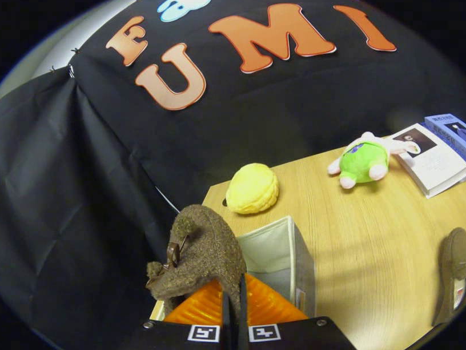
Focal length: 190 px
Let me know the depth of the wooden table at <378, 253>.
about 26.2 centimetres

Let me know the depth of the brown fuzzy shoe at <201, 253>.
about 13.9 centimetres

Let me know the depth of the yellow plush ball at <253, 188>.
about 49.2 centimetres

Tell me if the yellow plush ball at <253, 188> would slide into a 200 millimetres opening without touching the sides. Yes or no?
yes

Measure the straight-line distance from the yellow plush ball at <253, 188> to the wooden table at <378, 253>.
about 35.3 centimetres

